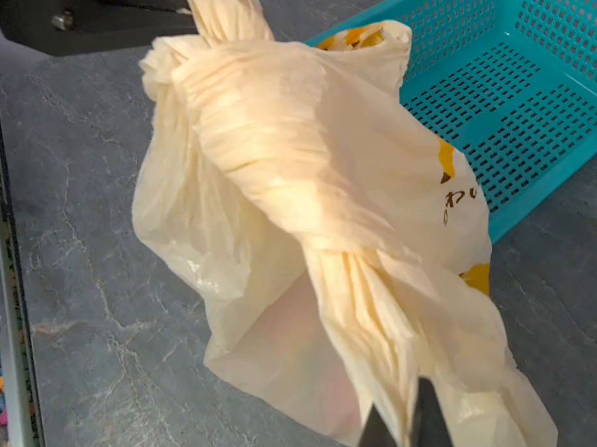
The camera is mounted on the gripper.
Find the distance between pixel x=558, y=258 and the camera.
Answer: about 14.7 in
Find the distance between pixel x=411, y=15 and the camera.
Answer: about 17.6 in
Find the distance between pixel x=12, y=213 and the camera.
Answer: about 21.3 in
Find the distance between pixel x=135, y=294 and the camera.
Answer: about 18.1 in
